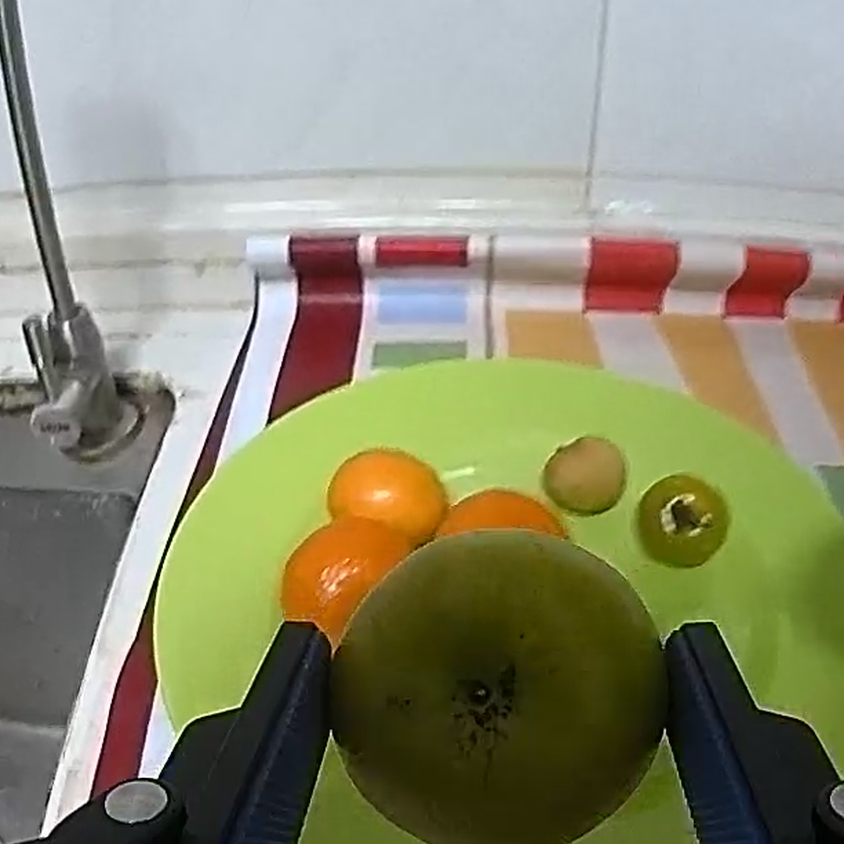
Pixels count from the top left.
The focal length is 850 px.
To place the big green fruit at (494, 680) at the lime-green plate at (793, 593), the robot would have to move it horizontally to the right in the image.
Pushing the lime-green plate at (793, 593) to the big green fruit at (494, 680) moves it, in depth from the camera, closer
